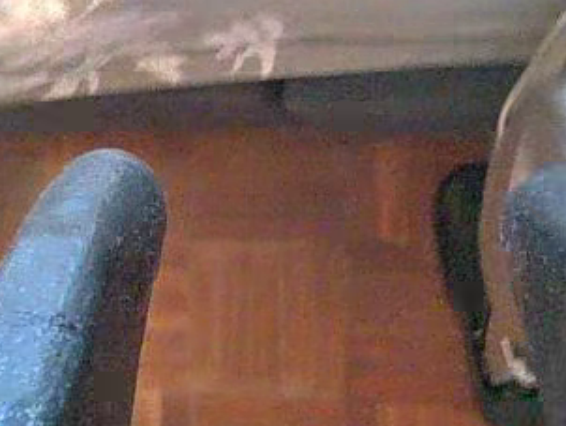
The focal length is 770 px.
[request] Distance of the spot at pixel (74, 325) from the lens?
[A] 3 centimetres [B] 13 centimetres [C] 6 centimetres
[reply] C
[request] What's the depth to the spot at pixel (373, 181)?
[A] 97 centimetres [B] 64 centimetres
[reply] B
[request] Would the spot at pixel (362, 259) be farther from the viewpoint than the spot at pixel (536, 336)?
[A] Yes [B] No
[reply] A
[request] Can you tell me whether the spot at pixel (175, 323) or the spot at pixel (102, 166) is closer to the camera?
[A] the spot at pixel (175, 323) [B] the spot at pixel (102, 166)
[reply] B
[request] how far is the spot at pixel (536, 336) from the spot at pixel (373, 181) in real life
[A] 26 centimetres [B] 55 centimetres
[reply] B
